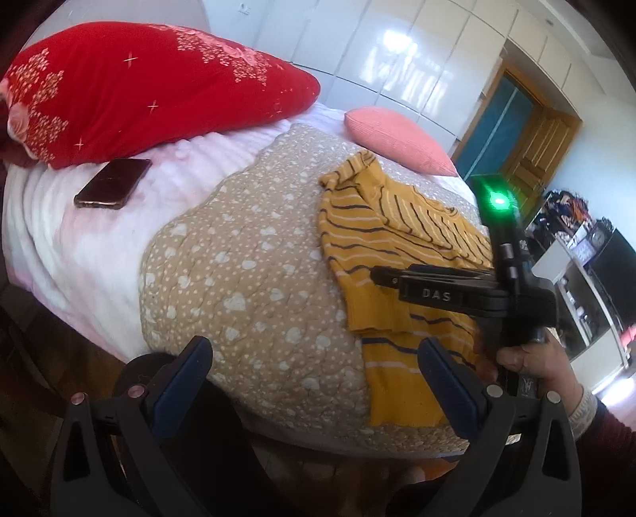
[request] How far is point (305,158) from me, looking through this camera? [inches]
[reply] 18.7 inches
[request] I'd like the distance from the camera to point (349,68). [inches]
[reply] 63.6 inches
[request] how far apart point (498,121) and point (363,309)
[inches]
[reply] 143.6 inches
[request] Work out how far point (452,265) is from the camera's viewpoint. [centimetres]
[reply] 35.7 centimetres
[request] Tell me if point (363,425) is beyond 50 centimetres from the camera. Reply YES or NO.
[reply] NO
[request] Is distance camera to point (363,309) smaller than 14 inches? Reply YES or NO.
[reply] YES
